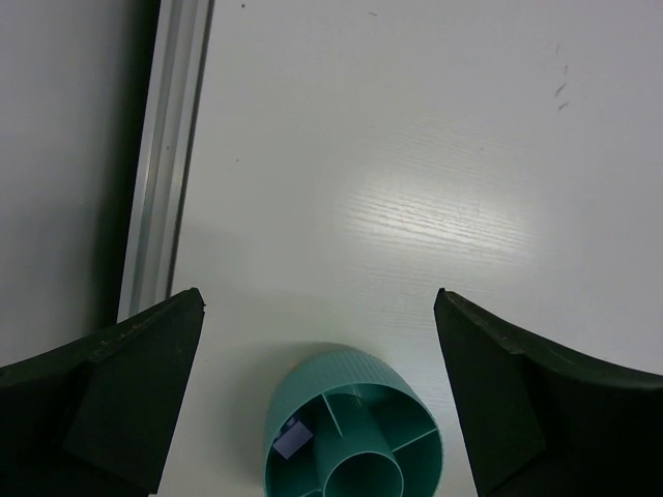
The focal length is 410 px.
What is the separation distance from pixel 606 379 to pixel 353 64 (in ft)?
1.21

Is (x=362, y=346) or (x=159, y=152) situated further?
(x=362, y=346)

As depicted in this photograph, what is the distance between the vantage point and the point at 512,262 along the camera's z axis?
1.403ft

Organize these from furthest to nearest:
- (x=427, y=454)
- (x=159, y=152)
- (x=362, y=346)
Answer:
(x=362, y=346), (x=159, y=152), (x=427, y=454)

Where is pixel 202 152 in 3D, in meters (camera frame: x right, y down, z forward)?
(-0.119, -0.086, 0.362)

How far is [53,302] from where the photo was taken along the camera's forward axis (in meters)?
0.34

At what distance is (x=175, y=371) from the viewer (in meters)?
0.12

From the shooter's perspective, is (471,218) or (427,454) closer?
(427,454)

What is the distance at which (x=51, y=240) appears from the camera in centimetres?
31.9

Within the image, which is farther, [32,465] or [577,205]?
[577,205]

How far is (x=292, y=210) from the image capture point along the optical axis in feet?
1.25

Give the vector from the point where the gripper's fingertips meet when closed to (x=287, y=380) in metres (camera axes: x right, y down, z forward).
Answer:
(-0.036, 0.099, 0.215)

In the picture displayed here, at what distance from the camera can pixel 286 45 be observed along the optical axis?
365 mm

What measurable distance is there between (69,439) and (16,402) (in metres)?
0.02

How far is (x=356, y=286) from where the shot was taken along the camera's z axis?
40.1cm

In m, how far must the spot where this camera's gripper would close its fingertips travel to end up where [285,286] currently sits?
0.24

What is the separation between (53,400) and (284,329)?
1.070 feet

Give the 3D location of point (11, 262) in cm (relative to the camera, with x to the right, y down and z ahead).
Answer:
(-22.2, 0.9, 27.6)

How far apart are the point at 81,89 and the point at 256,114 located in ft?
0.45

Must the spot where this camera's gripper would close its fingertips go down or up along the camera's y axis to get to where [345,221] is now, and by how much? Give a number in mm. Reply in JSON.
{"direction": "up", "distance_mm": 45}

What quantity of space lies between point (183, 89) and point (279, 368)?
27.6 centimetres

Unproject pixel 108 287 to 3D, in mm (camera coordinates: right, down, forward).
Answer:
(-232, 39, 411)

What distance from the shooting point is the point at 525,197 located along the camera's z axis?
42.2cm

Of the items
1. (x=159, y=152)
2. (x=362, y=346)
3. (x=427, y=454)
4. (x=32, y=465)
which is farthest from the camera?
(x=362, y=346)

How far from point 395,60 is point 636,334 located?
412 millimetres

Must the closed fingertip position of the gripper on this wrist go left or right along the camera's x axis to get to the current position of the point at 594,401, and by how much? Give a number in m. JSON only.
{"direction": "right", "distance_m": 0.045}

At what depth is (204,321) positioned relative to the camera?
38.0 cm
